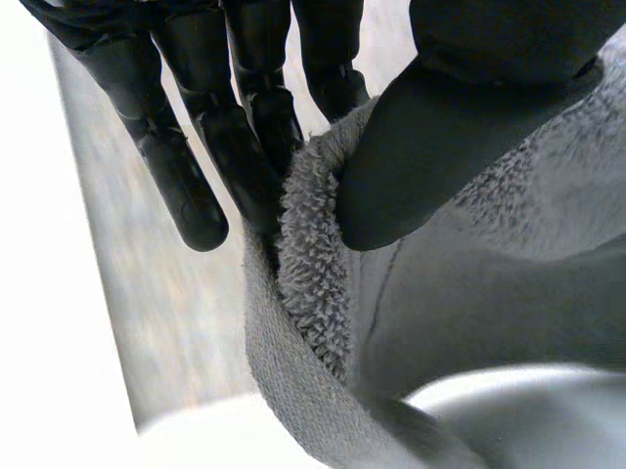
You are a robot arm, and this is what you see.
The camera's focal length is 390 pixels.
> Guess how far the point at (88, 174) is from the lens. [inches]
23.1 inches.
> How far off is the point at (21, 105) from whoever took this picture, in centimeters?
53.5 centimeters.
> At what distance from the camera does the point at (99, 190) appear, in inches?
23.1 inches.
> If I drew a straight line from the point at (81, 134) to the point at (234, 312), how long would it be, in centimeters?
36.1 centimeters.
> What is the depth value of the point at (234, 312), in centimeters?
59.9 centimeters.
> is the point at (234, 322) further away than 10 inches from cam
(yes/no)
Yes.
